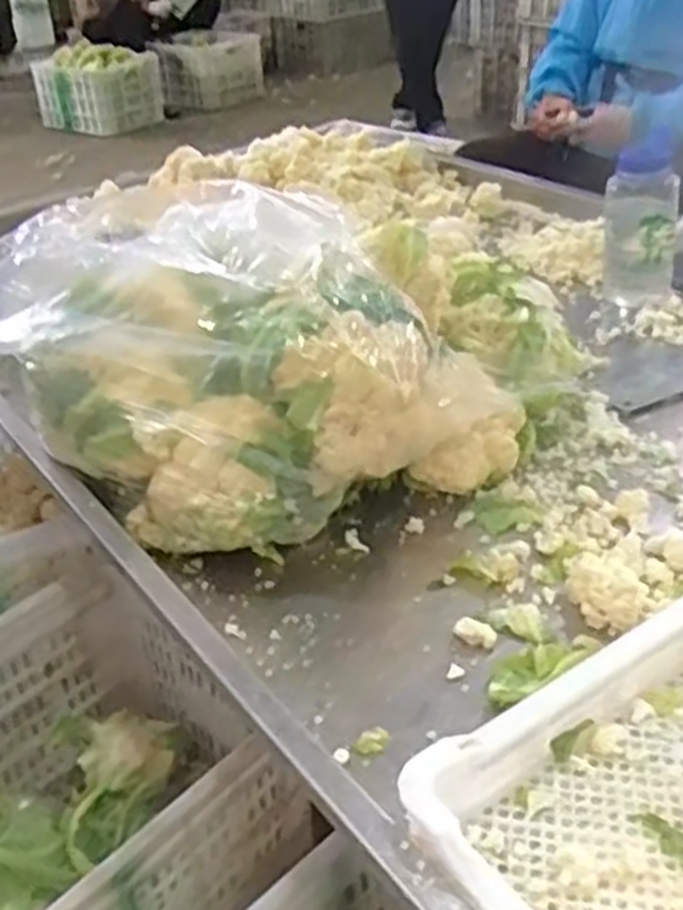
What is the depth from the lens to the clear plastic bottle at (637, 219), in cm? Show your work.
Opposite edges: (646, 135), (639, 303)
Real span across the view ≈ 22.1 cm
Span in pixels = √((646 - 639)² + (303 - 135)²) = 168 px
Focal length ≈ 930 px
Depth = focal length · real span / span in pixels = 930 · 22.1 / 168 = 122.3 cm
